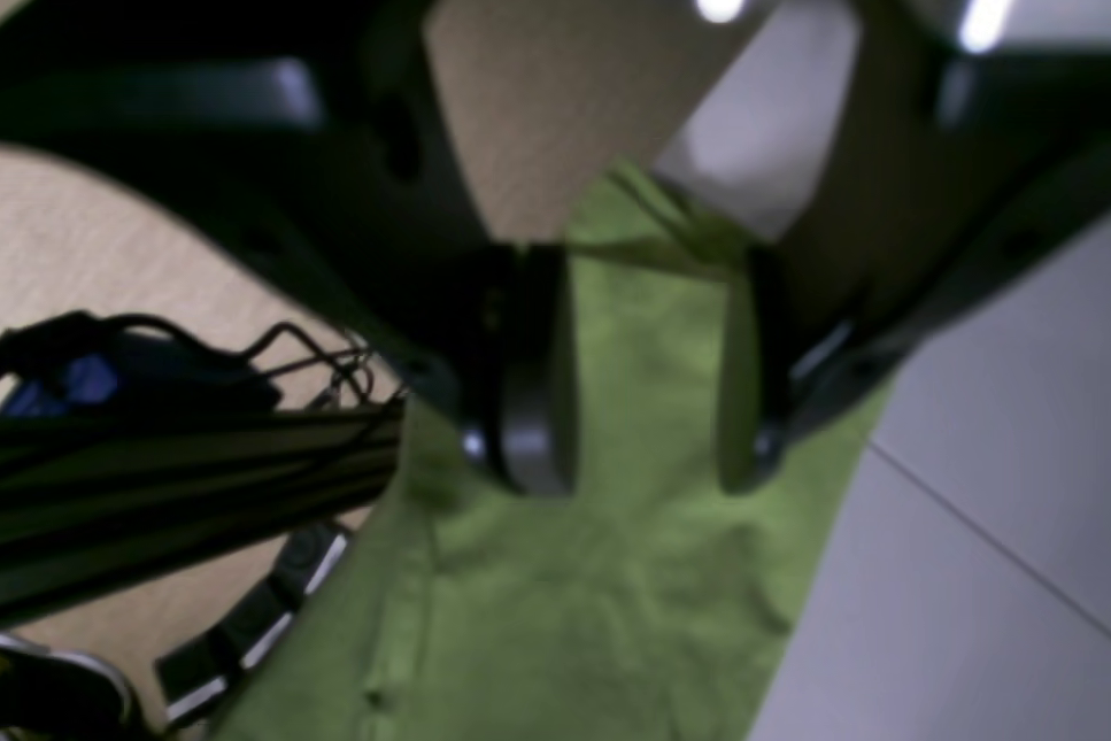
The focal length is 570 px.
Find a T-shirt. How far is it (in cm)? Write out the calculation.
Position in the image: (549, 633)
Edge pixels: (378, 508), (744, 737)
Apparent size = √((744 - 378)² + (737 - 508)²) = 432 px
Real size ≈ 13.9 cm
Distance from the camera = focal length · real size / apparent size = 570 · 13.9 / 432 = 18.3 cm
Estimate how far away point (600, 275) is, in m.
0.195
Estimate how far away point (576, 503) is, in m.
0.199
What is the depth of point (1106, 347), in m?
0.196
